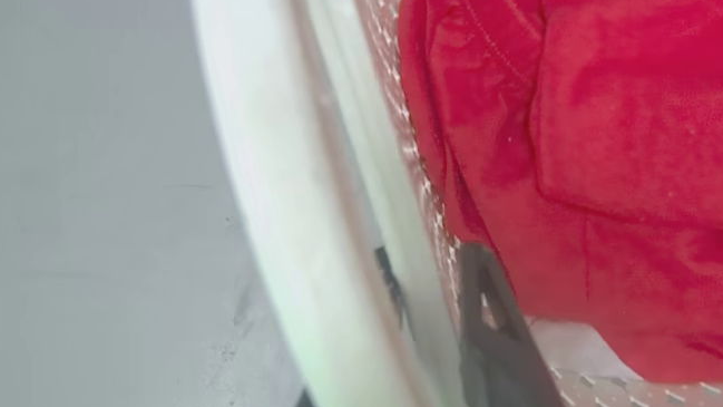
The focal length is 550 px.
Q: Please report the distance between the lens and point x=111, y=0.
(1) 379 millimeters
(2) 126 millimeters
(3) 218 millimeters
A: (1) 379 millimeters
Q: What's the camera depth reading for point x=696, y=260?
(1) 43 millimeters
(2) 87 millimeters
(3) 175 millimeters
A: (3) 175 millimeters
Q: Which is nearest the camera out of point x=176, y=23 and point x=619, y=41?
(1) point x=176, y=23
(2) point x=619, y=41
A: (2) point x=619, y=41
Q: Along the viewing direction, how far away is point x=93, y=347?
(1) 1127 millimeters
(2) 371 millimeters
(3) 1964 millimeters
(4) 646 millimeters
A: (2) 371 millimeters
